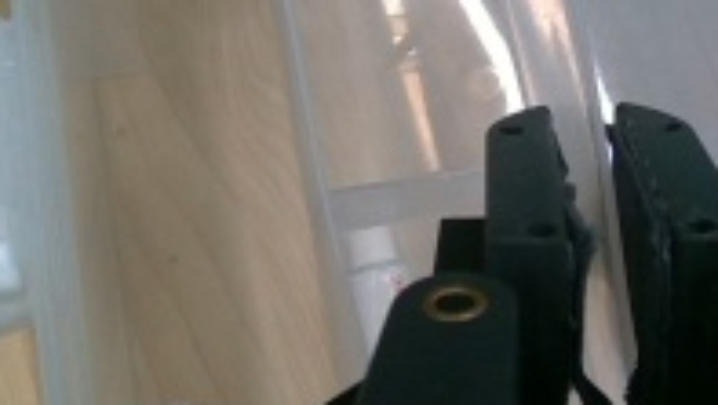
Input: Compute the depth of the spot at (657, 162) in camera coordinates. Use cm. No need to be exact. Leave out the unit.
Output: 9
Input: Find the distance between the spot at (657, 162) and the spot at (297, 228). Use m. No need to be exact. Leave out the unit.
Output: 0.20
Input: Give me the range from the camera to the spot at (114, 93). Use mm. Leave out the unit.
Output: 288
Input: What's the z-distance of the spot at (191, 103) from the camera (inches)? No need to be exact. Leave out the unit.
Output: 11
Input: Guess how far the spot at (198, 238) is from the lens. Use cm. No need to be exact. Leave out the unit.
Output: 28
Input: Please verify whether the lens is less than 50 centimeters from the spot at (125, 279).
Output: yes
